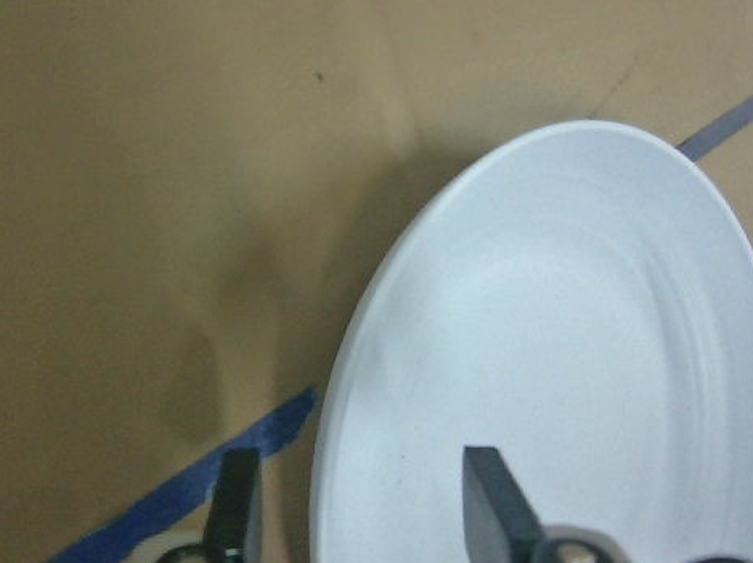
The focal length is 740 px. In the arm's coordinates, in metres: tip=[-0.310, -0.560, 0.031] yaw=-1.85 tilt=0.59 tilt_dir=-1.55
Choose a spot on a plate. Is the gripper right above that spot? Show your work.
Plate: pixel (567, 315)
Going straight down, the gripper lands at: (311, 472)
Error right in the image ≈ 0.105 m
Error up in the image ≈ 0.031 m
Image right, in the arm's axes = (cos(yaw), sin(yaw)) = (cos(-1.85), sin(-1.85)) = (-0.276, -0.961)
Image up, in the arm's axes = (-sin(yaw), cos(yaw)) = (0.961, -0.276)
Move = error right × image right + error up × image up = 0.105 × (-0.276, -0.961) + 0.031 × (0.961, -0.276) = (0.001, -0.109) m
Goal = tip + move = (-0.310, -0.560) + (0.001, -0.109) = (-0.309, -0.669) m
Distance to move = √(0.001² + (-0.109)²) = 0.109 m
Lined up (within 0.02 m)? 0.109 ≥ 0.02, so no
